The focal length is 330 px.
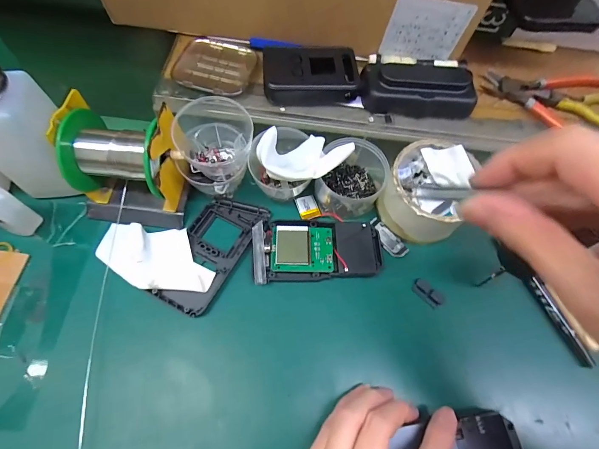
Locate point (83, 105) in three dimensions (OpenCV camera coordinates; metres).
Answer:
(-0.182, -0.100, 0.279)

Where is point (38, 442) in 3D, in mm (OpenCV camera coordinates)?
(-185, 155, 234)

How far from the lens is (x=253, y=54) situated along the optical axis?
330 mm

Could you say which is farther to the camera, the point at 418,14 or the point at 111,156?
the point at 418,14

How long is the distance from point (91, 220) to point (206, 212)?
0.347 ft

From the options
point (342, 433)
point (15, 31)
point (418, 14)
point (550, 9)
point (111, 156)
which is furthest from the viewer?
point (15, 31)

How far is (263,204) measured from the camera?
1.070ft

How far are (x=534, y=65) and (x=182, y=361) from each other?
0.474 meters

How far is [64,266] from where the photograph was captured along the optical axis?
28.8 cm

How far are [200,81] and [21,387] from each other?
0.290 metres

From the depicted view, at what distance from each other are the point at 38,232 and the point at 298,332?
25.8 centimetres

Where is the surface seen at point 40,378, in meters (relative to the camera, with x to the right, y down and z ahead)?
(-0.196, 0.117, 0.249)

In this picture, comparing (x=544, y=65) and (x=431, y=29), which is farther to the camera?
(x=544, y=65)

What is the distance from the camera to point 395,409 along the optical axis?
0.753ft

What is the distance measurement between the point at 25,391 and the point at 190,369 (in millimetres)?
119

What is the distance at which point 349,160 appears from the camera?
1.137ft

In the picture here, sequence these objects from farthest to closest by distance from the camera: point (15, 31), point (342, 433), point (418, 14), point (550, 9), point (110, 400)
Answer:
point (15, 31) → point (550, 9) → point (418, 14) → point (110, 400) → point (342, 433)

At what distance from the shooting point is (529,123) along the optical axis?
319mm

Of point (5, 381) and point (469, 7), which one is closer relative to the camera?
point (5, 381)

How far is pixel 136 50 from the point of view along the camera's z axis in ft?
1.728

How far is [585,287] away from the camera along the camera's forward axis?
133 millimetres

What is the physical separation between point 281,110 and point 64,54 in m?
0.348

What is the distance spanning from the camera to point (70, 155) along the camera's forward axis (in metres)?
0.267
